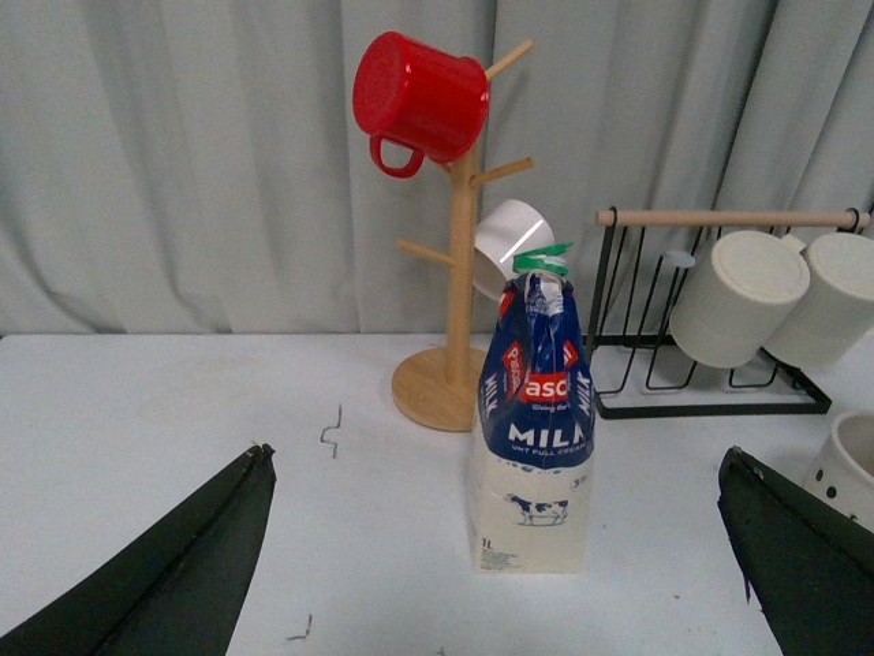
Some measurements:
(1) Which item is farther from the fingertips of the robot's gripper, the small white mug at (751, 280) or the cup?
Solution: small white mug
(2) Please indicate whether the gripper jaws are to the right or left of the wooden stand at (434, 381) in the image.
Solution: right
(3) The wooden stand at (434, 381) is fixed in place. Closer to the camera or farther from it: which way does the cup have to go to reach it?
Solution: farther
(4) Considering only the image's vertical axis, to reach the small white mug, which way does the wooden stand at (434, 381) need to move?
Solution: up
